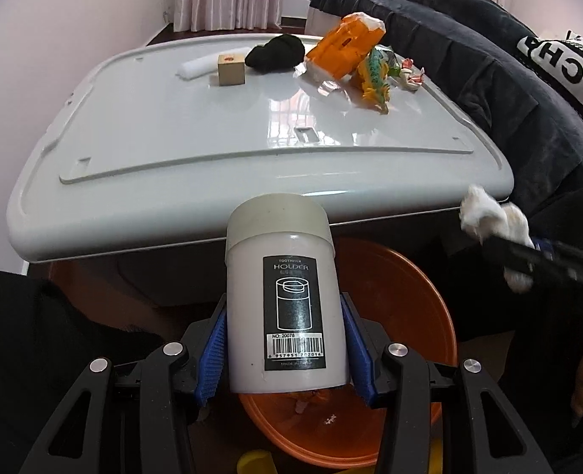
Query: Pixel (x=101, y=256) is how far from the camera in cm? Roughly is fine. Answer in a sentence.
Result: That's 17 centimetres.
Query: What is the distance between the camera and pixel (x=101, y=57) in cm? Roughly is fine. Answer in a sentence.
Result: That's 63 centimetres.
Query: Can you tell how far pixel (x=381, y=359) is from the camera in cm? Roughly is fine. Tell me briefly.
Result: 7 centimetres or so.
